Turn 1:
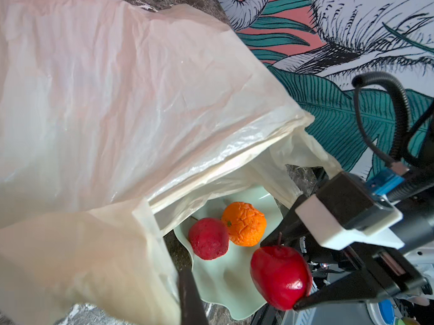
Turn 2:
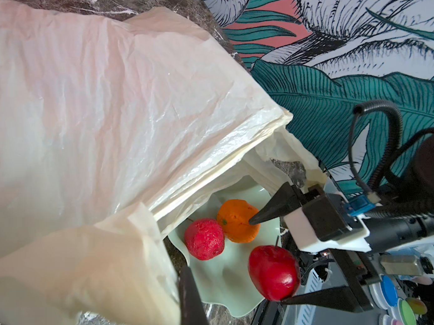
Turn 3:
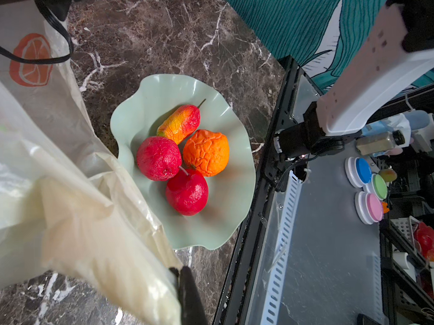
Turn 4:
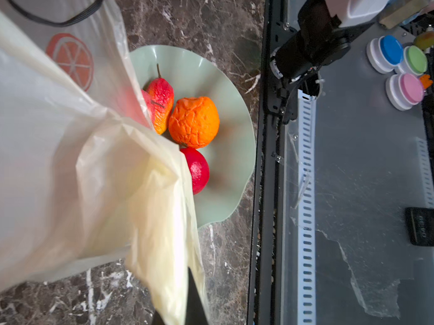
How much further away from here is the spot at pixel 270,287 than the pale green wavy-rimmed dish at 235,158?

4.6 centimeters.

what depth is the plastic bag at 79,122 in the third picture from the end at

13.7 centimeters.

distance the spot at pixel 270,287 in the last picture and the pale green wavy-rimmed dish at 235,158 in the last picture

20.0 centimeters.

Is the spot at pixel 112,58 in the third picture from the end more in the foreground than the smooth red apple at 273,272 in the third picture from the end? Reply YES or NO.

YES.

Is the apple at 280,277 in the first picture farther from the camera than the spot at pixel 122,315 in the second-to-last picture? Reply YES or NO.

NO.

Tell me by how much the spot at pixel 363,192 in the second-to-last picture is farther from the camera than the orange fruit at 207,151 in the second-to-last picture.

40.3 centimeters.

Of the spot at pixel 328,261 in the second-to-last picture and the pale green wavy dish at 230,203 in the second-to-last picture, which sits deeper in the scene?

The spot at pixel 328,261 in the second-to-last picture.

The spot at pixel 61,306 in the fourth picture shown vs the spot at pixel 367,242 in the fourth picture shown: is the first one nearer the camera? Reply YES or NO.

YES.

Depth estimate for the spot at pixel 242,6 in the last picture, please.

43.7 centimeters.

